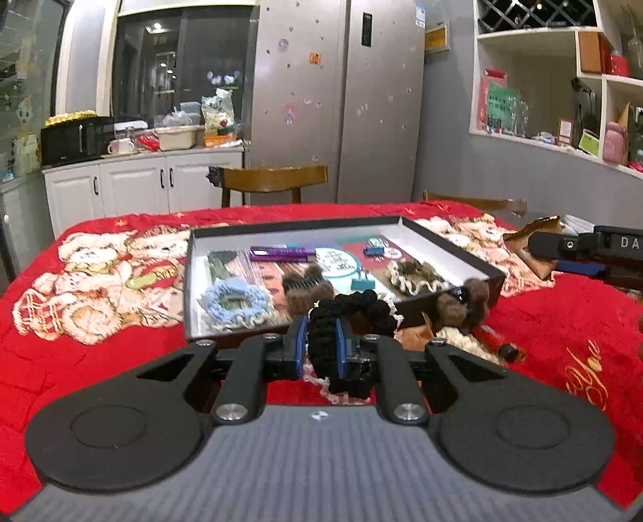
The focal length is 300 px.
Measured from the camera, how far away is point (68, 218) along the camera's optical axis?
54.84 inches

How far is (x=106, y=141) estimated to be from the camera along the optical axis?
145.3 centimetres

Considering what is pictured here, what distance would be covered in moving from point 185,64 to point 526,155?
2137 mm

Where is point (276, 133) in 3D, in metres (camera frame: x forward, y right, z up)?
(1.317, -0.213, 0.559)

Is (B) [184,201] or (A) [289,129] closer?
(A) [289,129]

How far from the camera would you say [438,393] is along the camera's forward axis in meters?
0.08

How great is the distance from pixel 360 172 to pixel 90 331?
57.42 inches

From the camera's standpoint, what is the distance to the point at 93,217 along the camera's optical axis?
1454 mm

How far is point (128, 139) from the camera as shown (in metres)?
1.49

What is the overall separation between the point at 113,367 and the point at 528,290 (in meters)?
0.47

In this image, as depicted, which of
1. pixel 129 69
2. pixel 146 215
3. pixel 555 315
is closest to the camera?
pixel 555 315

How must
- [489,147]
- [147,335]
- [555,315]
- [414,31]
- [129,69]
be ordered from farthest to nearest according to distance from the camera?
[129,69]
[414,31]
[489,147]
[555,315]
[147,335]

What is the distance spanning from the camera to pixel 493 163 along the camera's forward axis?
116.3 cm

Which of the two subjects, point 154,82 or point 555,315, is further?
point 154,82

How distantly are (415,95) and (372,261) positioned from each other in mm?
1442

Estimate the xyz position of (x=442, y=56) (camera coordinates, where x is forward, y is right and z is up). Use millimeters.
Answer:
(1318, 672, 1100)

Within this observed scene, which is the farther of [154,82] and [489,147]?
[154,82]

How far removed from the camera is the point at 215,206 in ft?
5.60

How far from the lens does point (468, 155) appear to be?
1299 millimetres

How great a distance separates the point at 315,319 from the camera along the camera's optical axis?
0.474ft

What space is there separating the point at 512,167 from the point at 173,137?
178.8 centimetres

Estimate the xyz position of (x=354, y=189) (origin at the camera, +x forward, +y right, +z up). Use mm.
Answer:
(1548, 169, 332)

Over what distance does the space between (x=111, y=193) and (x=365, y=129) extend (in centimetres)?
149.3
